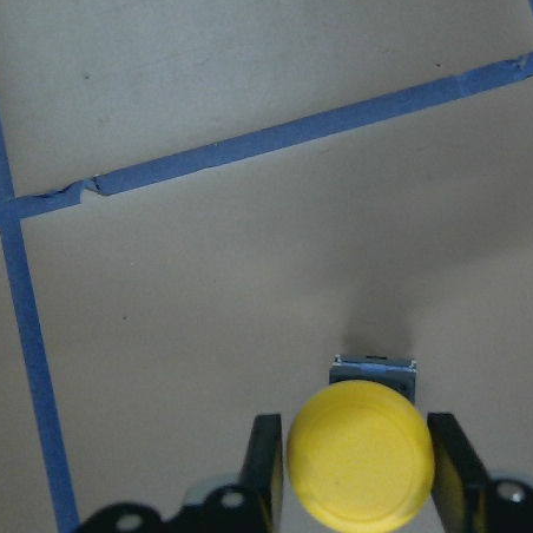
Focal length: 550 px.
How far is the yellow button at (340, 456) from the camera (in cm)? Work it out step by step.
Actual size ≈ 3.9 cm
Endpoints: (287, 456), (433, 456)
Size in the image = 433 - 287 = 146 px
Depth = focal length × actual size / size in the image = 550 × 3.9 / 146 = 14.7 cm
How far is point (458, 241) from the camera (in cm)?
21.8
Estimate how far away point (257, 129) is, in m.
0.233
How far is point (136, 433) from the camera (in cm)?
22.9
